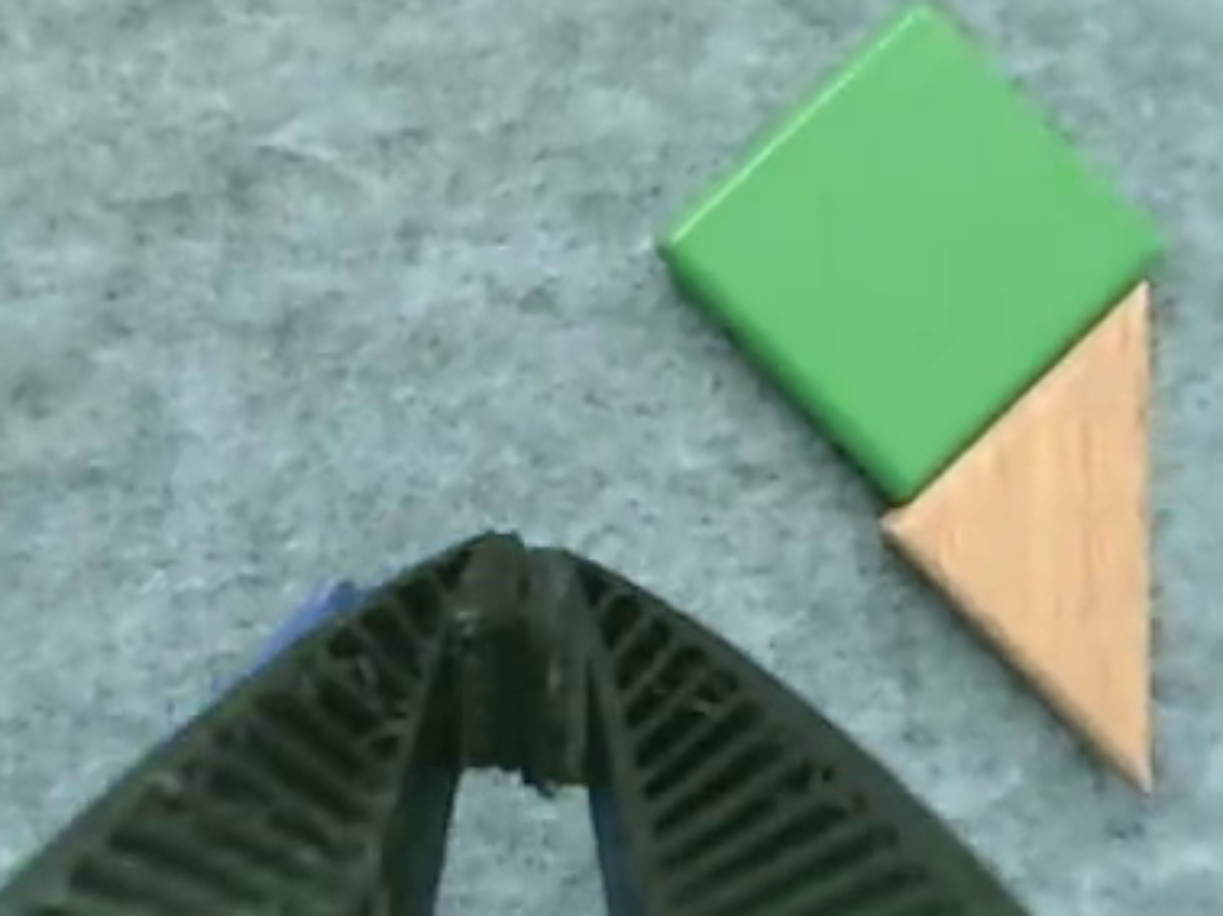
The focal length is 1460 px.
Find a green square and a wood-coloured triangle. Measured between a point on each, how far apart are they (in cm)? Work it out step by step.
Green square: at (914, 241), depth ≈ 14.0 cm
Wood-coloured triangle: at (1062, 548), depth ≈ 13.7 cm
Difference in the image plane ≈ 3.2 cm
Depth difference = 14.0 − 13.7 = 0.3 cm
Total distance = √(difference in the image plane² + depth difference²) = √(3.2² + 0.3²) = 3.2 cm
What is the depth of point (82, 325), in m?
0.147
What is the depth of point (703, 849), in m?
0.091
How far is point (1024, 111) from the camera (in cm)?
14.1
